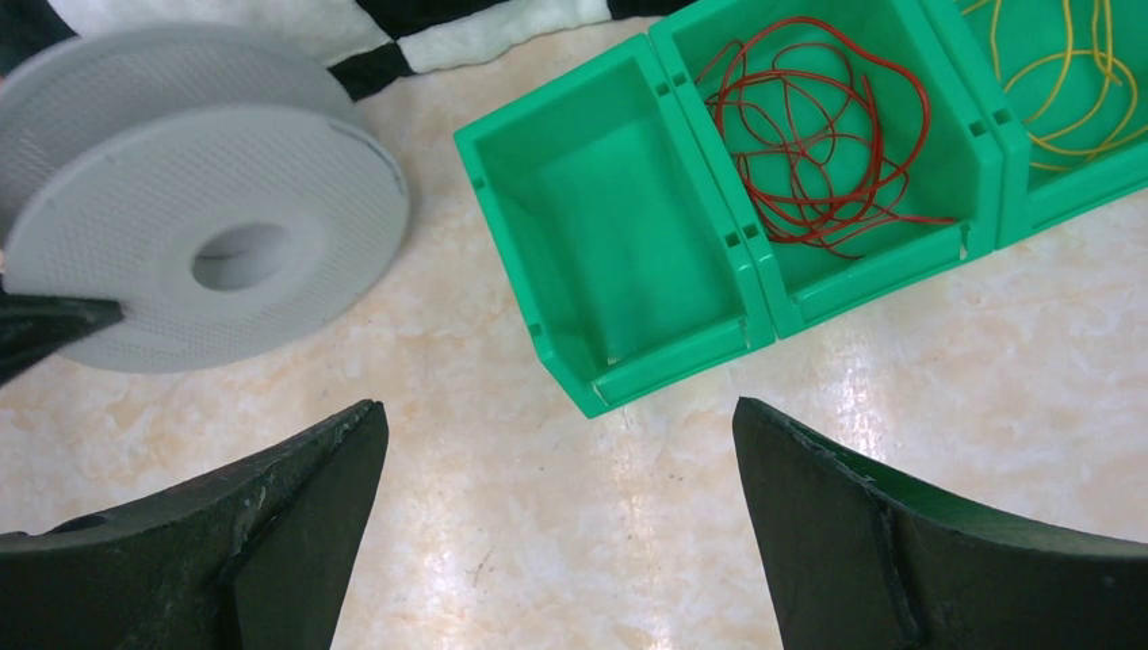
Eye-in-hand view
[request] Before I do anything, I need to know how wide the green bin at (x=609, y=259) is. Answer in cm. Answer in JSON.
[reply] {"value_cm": 11.9}
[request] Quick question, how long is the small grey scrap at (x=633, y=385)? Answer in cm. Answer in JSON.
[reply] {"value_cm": null}
